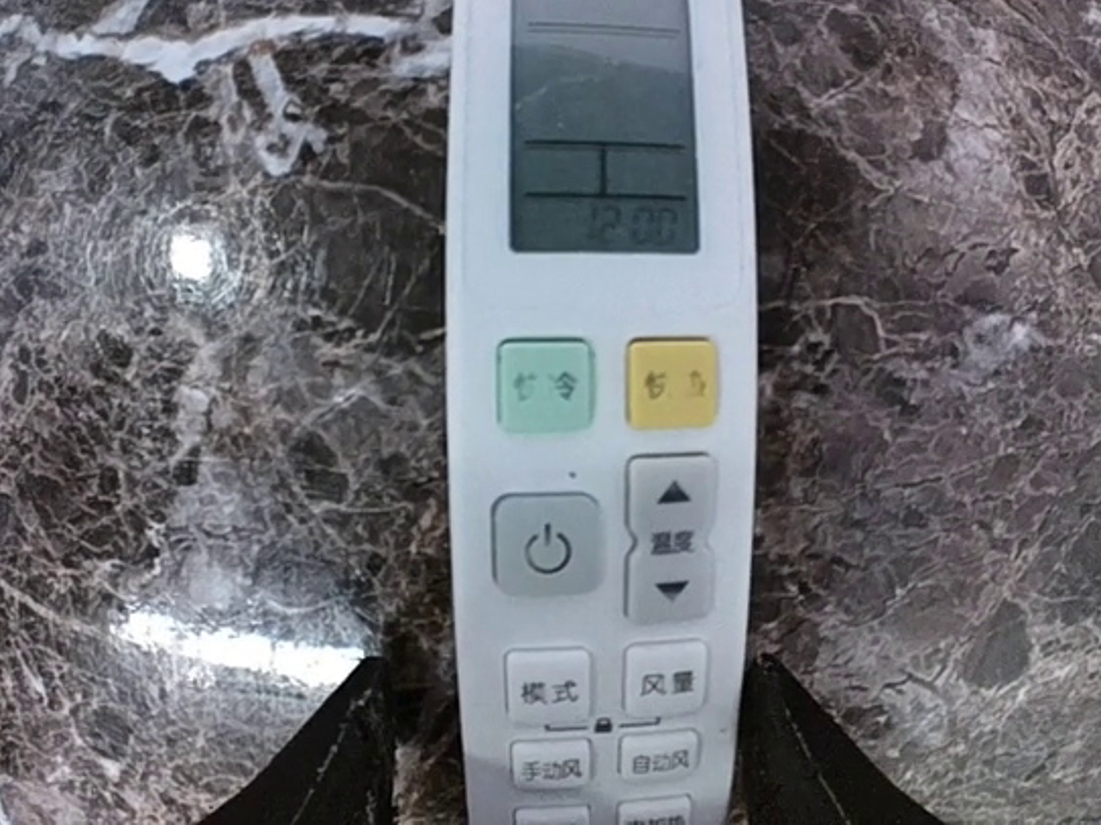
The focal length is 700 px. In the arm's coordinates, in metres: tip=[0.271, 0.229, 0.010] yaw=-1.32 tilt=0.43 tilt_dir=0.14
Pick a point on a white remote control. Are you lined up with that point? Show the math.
White remote control: at (600, 226)
Where the gripper would land: (568, 692)
Error right in the picture ≈ 0.003 m
Error up in the picture ≈ 0.065 m
Picture right, in the arm's axes = (cos(yaw), sin(yaw)) = (cos(-1.32), sin(-1.32)) = (0.248, -0.969)
Picture up, in the arm's axes = (-sin(yaw), cos(yaw)) = (0.969, 0.248)
Move = error right · picture right + error up · picture up = 0.003 · (0.248, -0.969) + 0.065 · (0.969, 0.248) = (0.064, 0.013) m
Goal = tip + move = (0.271, 0.229) + (0.064, 0.013) = (0.335, 0.242) m
Distance to move = √(0.064² + 0.013²) = 0.065 m
Lined up (within 0.02 m)? 0.065 ≥ 0.02, so no
